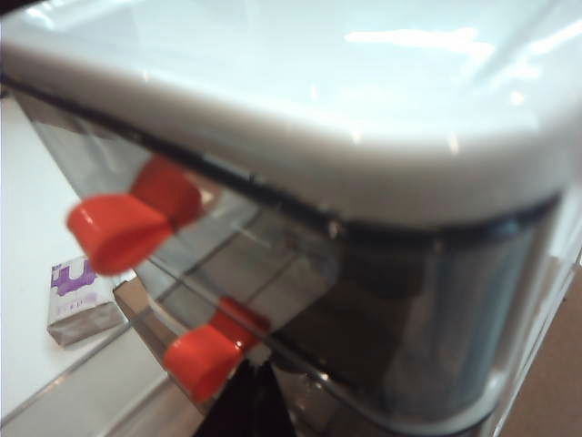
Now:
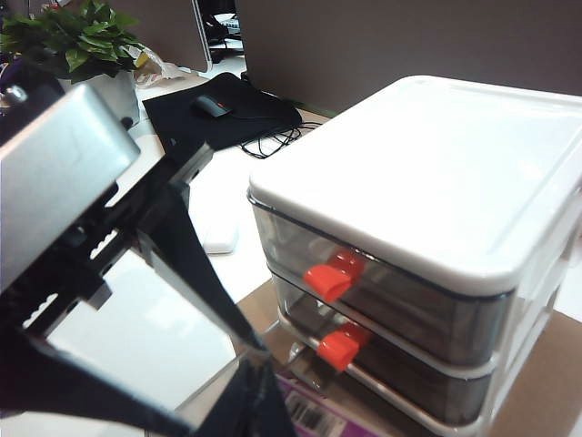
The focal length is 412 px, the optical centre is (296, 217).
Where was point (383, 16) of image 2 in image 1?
out of view
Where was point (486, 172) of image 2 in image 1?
out of view
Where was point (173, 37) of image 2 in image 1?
out of view
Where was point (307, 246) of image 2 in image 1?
[101, 160]
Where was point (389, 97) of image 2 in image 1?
out of view
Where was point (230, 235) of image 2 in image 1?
hidden
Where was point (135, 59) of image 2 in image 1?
out of view
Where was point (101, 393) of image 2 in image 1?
out of view
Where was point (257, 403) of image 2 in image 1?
on the gripper
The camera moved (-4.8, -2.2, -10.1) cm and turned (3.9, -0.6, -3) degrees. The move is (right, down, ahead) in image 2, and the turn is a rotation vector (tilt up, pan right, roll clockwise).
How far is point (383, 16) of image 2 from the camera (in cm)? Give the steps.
Same point in image 1: out of view, so can't triangulate
Depth by eye: about 65.8 cm
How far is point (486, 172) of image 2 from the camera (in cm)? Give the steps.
Same point in image 1: out of view, so can't triangulate
Depth by eye: about 18.8 cm
